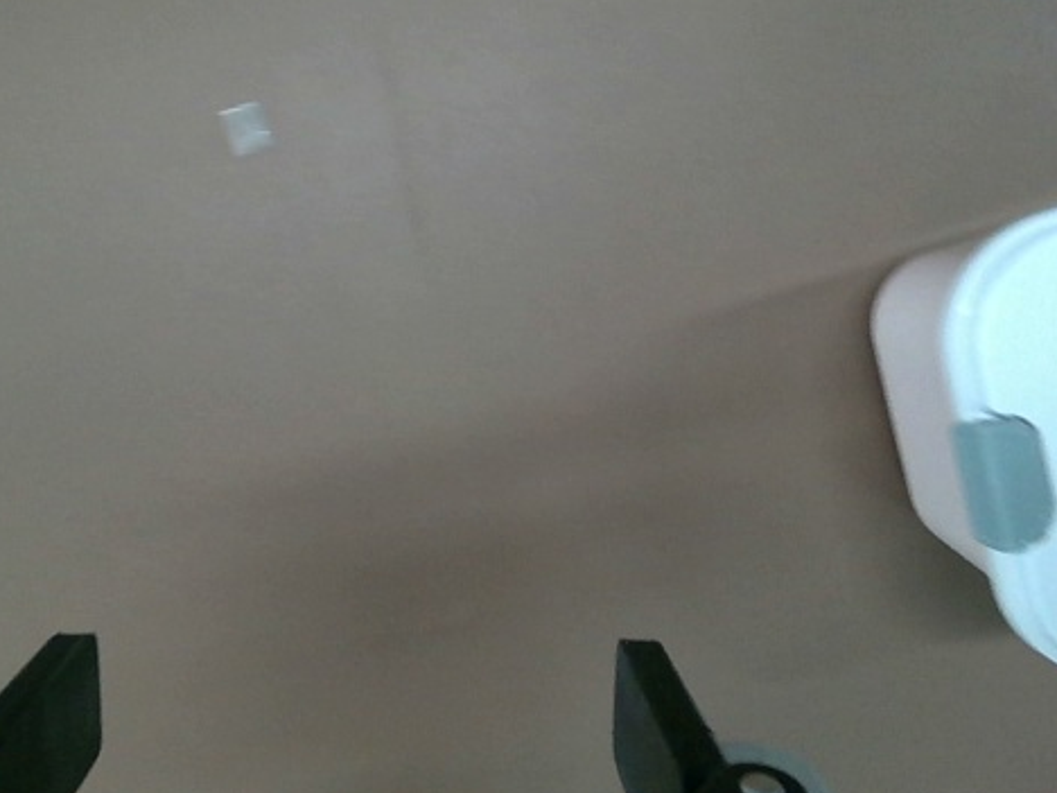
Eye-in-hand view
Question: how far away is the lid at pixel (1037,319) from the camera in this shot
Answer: About 16.2 in.

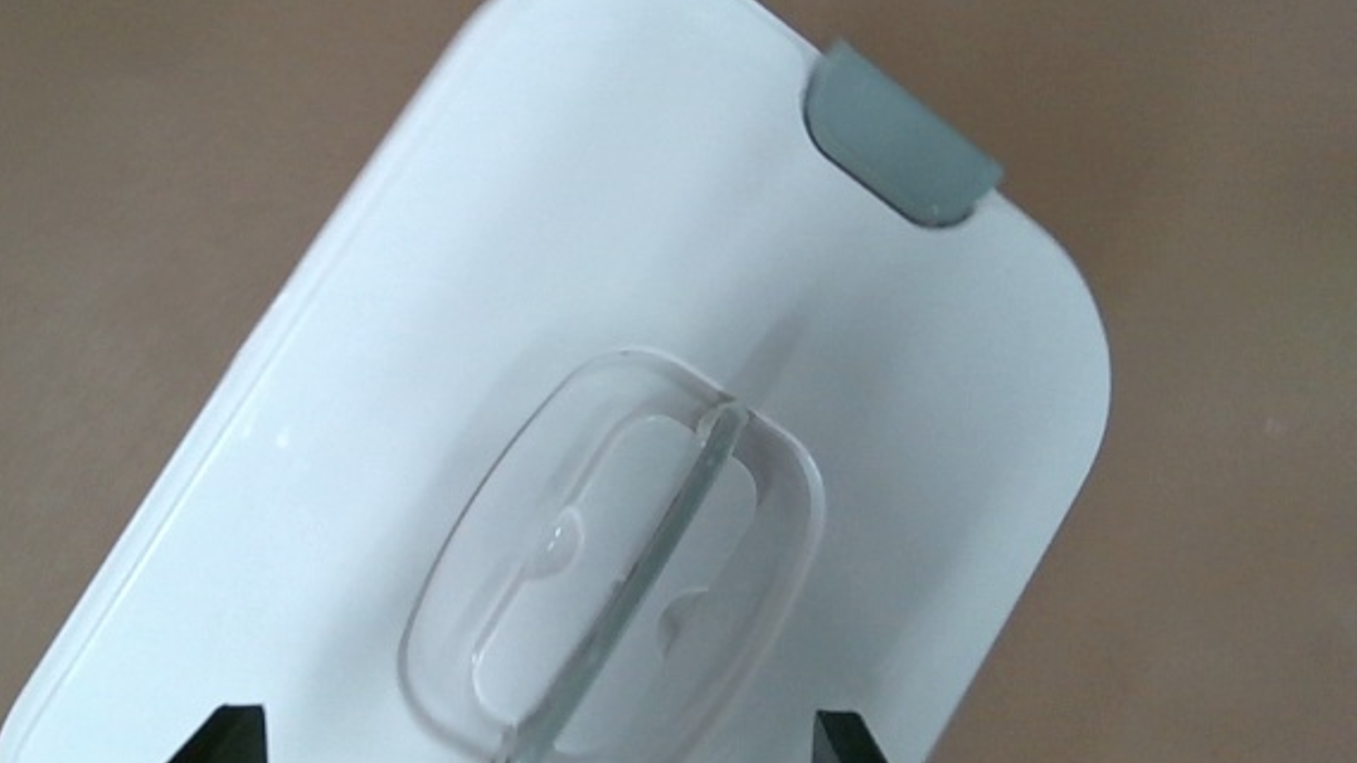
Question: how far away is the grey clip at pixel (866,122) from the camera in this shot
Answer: About 11.2 in.

